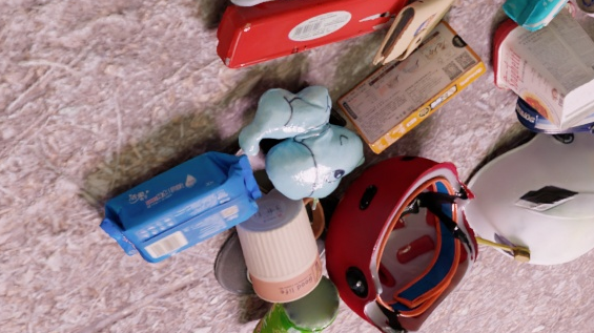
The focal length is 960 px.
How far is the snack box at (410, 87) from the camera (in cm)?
105.8
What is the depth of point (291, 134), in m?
1.036
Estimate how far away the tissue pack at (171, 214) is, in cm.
98.6
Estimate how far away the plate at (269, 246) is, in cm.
119.1
